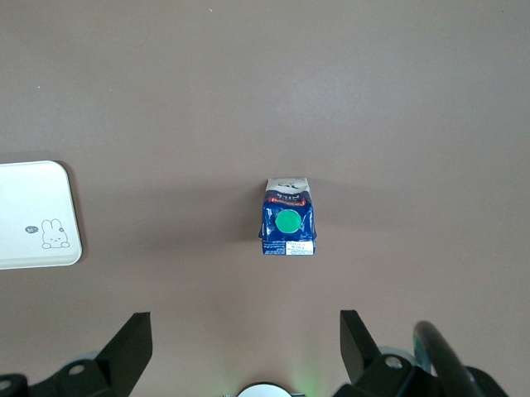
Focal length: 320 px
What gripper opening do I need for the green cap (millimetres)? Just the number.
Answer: 35
